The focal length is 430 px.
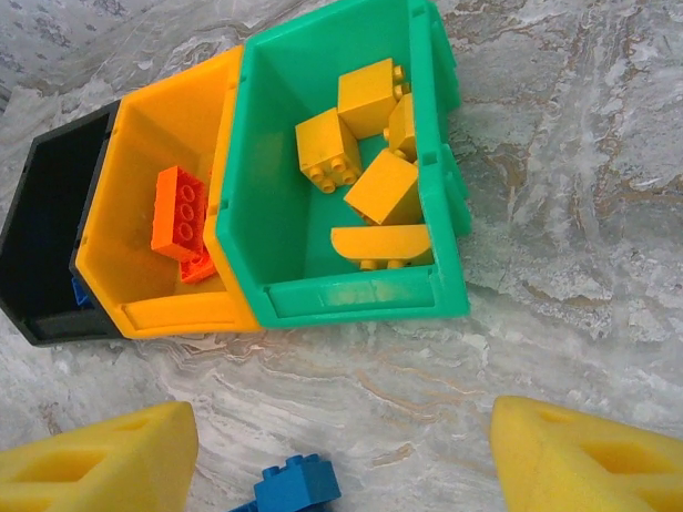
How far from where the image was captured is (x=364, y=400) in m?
0.244

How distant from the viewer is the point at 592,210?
0.222 m

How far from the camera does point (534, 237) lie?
23.1 centimetres

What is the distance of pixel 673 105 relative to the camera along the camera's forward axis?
0.221m

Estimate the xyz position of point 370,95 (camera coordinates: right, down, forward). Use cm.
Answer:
(1.8, -10.1, 27.3)

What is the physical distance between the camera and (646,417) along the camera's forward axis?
184 millimetres

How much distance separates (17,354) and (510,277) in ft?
1.517

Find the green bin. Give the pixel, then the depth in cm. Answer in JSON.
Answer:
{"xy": [359, 301], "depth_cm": 22.3}

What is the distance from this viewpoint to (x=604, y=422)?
77 mm

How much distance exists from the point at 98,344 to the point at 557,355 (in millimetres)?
355

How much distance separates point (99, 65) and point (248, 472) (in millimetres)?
553

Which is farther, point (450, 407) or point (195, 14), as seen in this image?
point (195, 14)

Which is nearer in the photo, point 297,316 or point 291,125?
point 297,316

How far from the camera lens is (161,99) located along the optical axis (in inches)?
12.53

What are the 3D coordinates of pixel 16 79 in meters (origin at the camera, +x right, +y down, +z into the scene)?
(-0.517, -0.281, 0.678)

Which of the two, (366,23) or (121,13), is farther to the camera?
(121,13)

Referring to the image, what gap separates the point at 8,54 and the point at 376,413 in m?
0.755

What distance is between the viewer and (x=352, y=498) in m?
0.229
